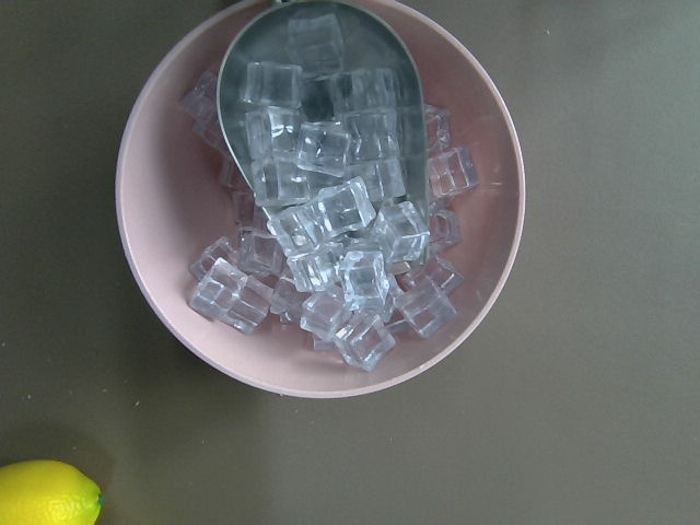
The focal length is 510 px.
Looking at this photo, what's the depth of point [441, 503] in centimetres? About 36.5 centimeters.
Now determine: the metal scoop @ [318, 97] or point [142, 378], which is farther from the camera? Point [142, 378].
does point [365, 510] exceed 20 centimeters in distance from the camera
(Y/N) Y.
I'd like to know the distance between the metal scoop @ [318, 97] and point [365, 510]. Measure in centimetres. About 28.4 centimeters.
What's the depth of point [176, 141] in this frame in centimetres? About 27.8 centimeters.
For this image, determine the depth of point [485, 383]. Measure in centimetres. About 35.9 centimeters.
distance camera point [133, 49]
Measure in centimetres. About 33.2 centimeters.
Can you tell how far point [191, 504] is from the camera in centimetres? About 35.7 centimeters.
